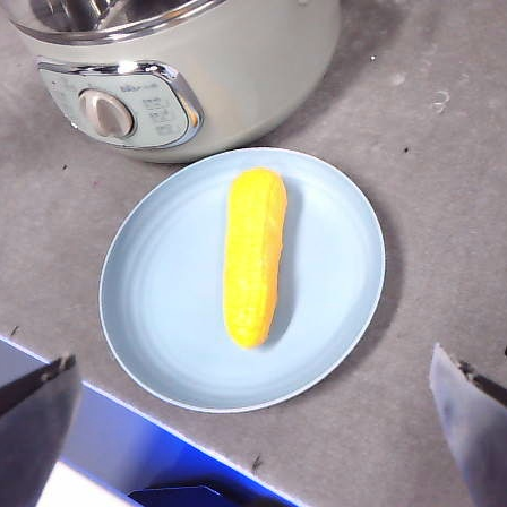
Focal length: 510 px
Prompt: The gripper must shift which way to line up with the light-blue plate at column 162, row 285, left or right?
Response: left

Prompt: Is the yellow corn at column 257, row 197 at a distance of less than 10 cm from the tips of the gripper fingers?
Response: no

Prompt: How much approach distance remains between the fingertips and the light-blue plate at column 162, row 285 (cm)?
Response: 23.7 cm

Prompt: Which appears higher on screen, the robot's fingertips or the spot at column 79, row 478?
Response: the robot's fingertips

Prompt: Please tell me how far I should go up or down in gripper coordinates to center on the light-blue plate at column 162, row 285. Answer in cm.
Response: 7.7 cm down

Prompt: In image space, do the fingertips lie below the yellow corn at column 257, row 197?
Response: yes

